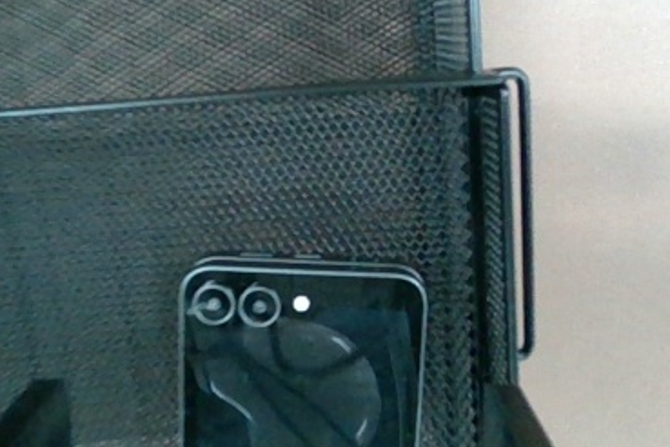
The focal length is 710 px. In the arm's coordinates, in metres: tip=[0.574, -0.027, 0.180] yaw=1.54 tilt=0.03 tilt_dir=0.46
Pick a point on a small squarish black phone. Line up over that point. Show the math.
Small squarish black phone: pixel (298, 395)
Going straight down, the gripper lands at: (289, 330)
Gap right in the picture ≈ 0.003 m
Gap up in the picture ≈ -0.020 m
Picture right, in the arm's axes = (cos(yaw), sin(yaw)) = (cos(1.54), sin(1.54)) = (0.031, 1.000)
Picture up, in the arm's axes = (-sin(yaw), cos(yaw)) = (-1.000, 0.031)
Move = gap right × picture right + gap up × picture up = 0.003 × (0.031, 1.000) + (-0.020) × (-1.000, 0.031) = (0.020, 0.002) m
New position = tip + move = (0.574, -0.027) + (0.020, 0.002) = (0.594, -0.025) m
Length of the move = √(0.020² + 0.002²) = 0.02010 m
Lined up before moving (within 0.02 m)? 0.02010 ≥ 0.02, so no
